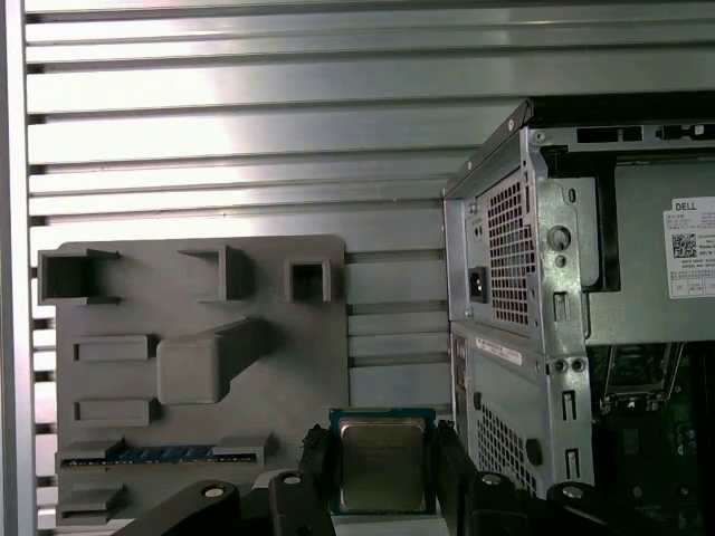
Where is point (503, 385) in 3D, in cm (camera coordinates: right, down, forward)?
(7.3, 5.6, 22.1)

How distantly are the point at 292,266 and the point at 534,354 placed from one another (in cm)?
17.0

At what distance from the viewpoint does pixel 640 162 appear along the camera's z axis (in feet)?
0.608

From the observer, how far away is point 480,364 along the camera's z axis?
0.258m

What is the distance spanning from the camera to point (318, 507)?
95mm

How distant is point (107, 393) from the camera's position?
32.8 centimetres

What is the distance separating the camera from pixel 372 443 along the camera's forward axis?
0.150 m

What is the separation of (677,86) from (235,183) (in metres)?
0.361

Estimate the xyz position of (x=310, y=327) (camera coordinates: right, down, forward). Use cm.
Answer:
(-3.6, 4.1, 33.4)

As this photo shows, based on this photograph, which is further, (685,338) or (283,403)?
(283,403)

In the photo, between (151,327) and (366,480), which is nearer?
(366,480)

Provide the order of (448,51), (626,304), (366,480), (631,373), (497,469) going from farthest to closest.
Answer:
(448,51)
(631,373)
(497,469)
(626,304)
(366,480)

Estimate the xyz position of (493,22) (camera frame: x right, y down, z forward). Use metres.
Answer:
(0.108, -0.200, 0.349)

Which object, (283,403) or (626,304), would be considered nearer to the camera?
(626,304)

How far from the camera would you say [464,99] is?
1.136 feet

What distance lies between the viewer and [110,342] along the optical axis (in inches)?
12.56

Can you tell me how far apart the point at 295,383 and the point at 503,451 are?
16.2cm

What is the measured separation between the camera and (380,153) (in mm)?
344

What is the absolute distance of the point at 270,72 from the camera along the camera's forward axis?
34.4 cm

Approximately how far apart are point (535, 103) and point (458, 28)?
22.0 centimetres

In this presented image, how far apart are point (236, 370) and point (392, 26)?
0.943ft

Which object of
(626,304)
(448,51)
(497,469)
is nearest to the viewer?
(626,304)

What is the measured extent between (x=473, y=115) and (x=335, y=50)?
0.120 m
